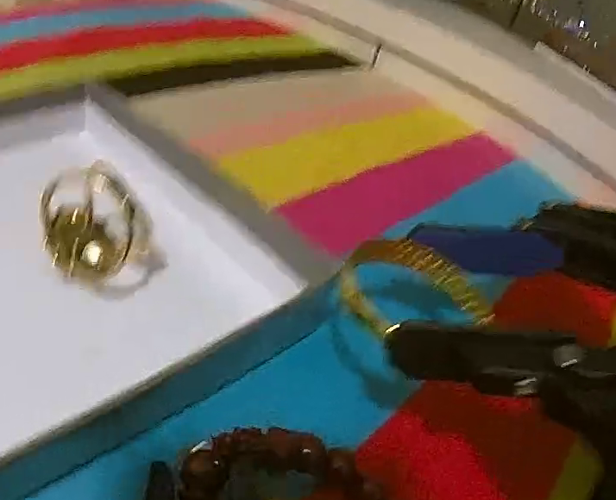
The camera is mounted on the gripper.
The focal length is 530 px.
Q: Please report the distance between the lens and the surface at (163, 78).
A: 13.6 inches.
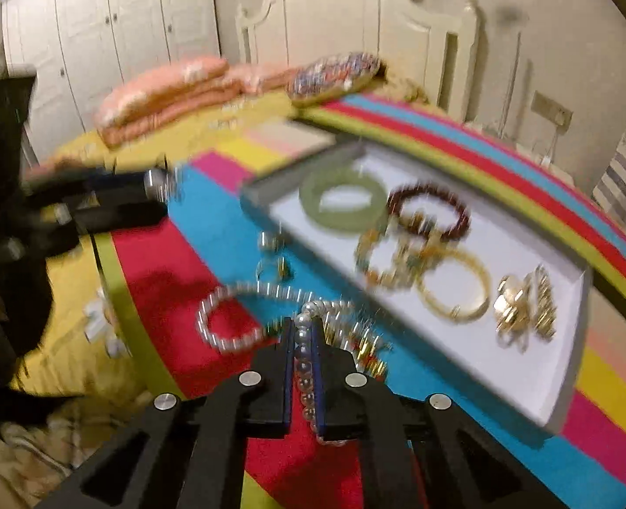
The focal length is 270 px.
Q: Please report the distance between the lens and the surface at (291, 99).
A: 35.5 inches.
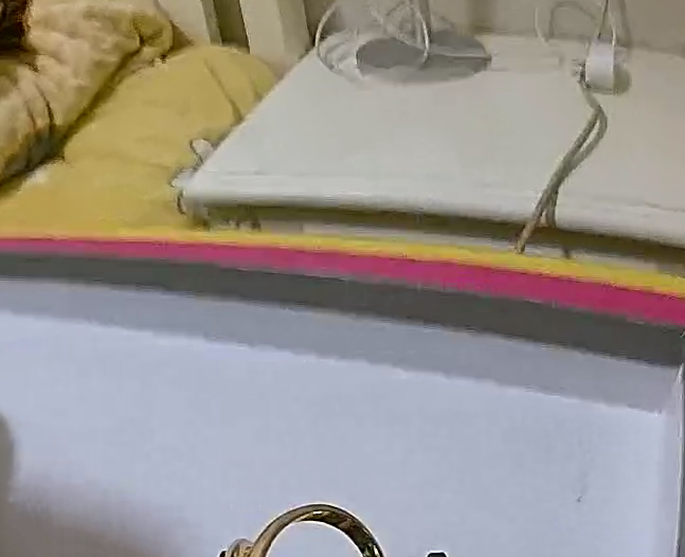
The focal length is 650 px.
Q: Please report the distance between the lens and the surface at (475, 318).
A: 6.6 inches.
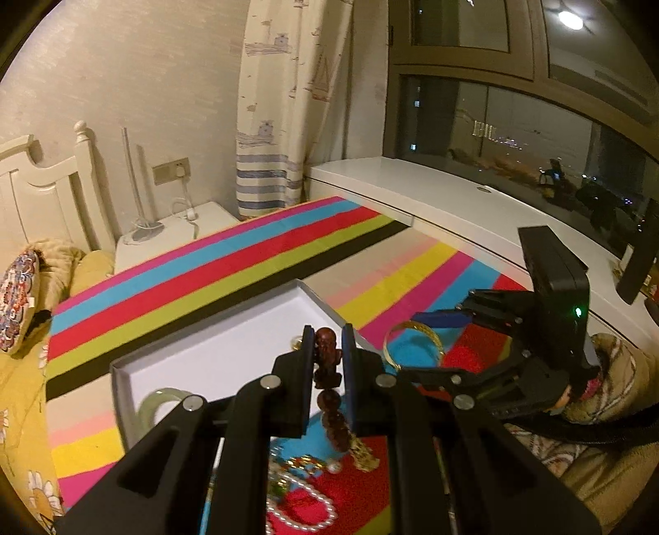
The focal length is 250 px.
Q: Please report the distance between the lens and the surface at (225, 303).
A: 13.7 inches.
